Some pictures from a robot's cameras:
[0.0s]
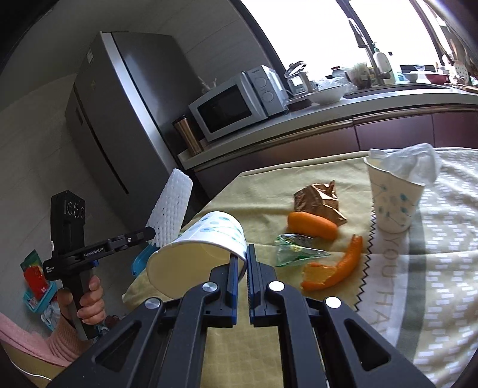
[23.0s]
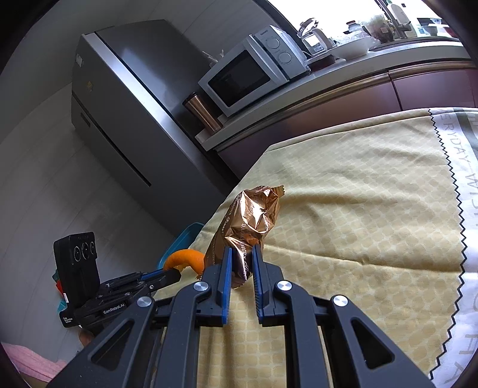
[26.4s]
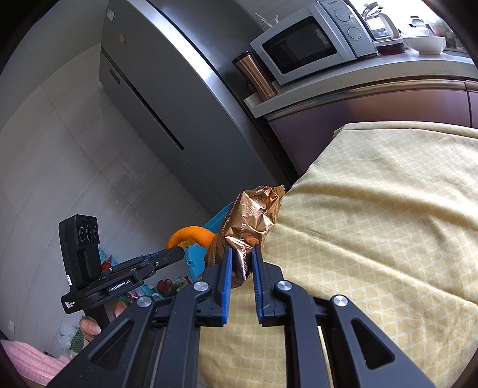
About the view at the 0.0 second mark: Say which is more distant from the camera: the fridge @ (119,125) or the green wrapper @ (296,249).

The fridge.

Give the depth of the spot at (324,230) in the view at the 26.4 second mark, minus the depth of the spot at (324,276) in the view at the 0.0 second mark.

2.5 cm.

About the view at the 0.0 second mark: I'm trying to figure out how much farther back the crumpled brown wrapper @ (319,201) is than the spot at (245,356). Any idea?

10.2 cm.

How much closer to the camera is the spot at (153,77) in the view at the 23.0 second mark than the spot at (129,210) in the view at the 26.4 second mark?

59.8 cm.

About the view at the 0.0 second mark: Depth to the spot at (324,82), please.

77.2 cm.

